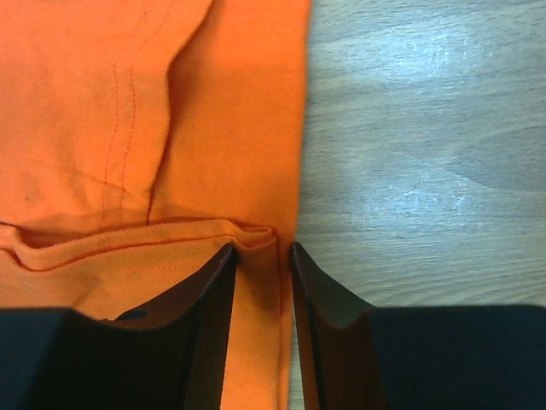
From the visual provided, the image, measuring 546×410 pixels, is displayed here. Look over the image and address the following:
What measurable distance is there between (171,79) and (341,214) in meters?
0.088

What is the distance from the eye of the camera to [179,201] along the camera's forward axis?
0.142 meters

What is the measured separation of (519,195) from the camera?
0.447 feet

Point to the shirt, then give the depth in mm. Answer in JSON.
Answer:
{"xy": [128, 128], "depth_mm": 133}

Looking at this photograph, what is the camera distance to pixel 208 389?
0.088m

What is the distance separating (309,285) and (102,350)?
6.3 cm

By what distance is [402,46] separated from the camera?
0.404ft

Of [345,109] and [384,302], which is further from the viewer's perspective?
[384,302]

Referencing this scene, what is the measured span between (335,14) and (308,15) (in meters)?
0.010

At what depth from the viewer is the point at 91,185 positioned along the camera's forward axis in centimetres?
14.2

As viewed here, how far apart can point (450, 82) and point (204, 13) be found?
0.312 feet

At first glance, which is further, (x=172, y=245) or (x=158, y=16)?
(x=172, y=245)

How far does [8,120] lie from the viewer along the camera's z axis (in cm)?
13.8

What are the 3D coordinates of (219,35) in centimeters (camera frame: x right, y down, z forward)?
(-2.1, -6.3, 12.3)

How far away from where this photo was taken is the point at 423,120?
131mm

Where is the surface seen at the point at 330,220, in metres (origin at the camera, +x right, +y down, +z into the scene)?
(0.024, 0.006, 0.147)

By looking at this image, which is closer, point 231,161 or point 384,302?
point 231,161

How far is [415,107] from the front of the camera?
5.09 inches
